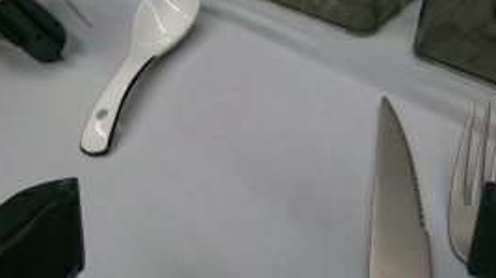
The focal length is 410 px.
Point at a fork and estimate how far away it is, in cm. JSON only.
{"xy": [461, 217], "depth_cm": 15.0}
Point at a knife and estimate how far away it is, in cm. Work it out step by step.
Position in the image: (400, 258)
Opposite edges: (370, 240), (427, 243)
Apparent span = √((427 - 370)² + (243 - 240)²) = 57 px
True span ≈ 2.0 cm
Distance from the camera = focal length · true span / apparent span = 410 · 2.0 / 57 = 14.4 cm
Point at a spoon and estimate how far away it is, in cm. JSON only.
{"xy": [166, 12], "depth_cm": 25.2}
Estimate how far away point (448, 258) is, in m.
0.14
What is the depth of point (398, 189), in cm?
16.1
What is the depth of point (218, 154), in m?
0.19
